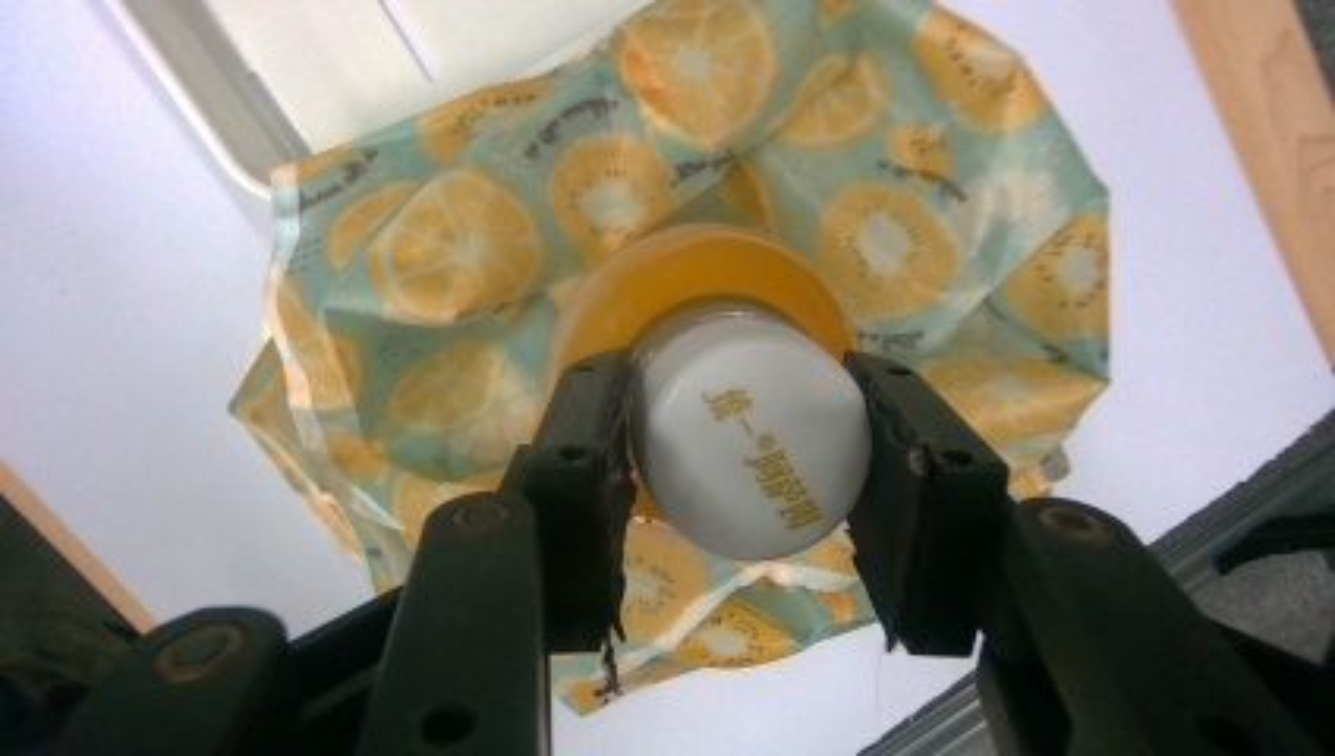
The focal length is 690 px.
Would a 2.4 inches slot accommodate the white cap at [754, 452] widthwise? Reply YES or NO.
YES
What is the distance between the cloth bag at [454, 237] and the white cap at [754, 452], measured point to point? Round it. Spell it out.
five inches
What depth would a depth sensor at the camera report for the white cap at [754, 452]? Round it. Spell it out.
four inches
